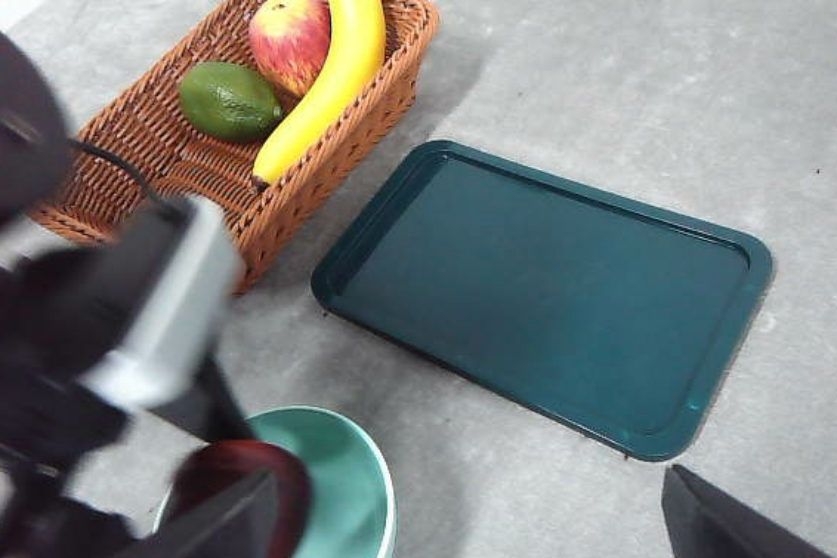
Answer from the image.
the dark green tray seen at (552, 295) left or right of hand - right
TCP to the dark green tray seen at (552, 295) along tool axis - 30 centimeters
